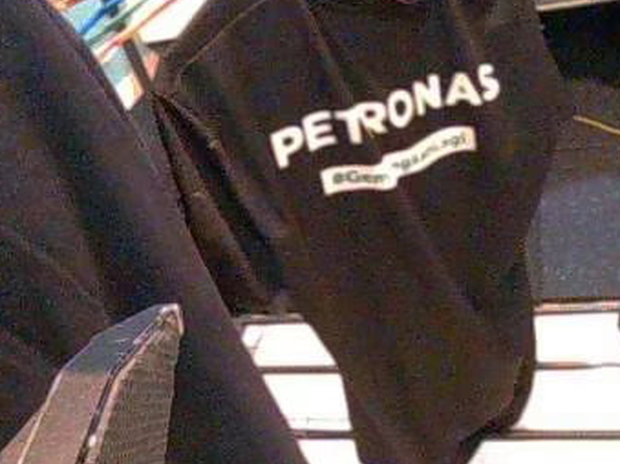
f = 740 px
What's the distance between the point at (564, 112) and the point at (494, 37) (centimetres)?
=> About 10.9 cm.
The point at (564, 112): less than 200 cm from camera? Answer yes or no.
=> Yes.
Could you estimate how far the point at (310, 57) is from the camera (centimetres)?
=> About 58.6 cm.
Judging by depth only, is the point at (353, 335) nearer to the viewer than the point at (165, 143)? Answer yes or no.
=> No.
